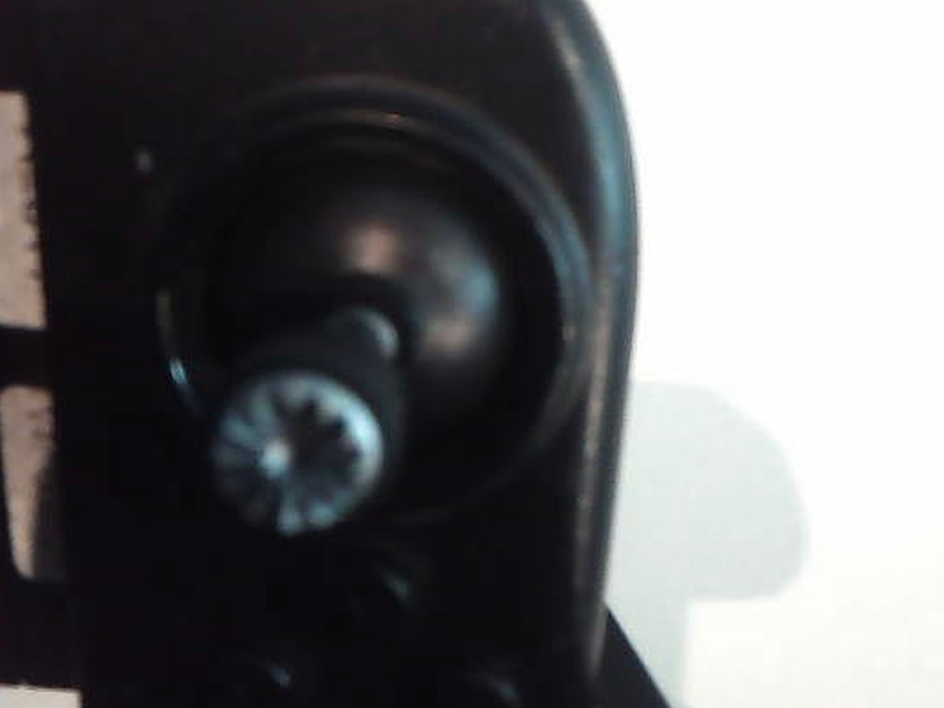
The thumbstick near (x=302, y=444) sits 2 in from the gripper's fingertips.
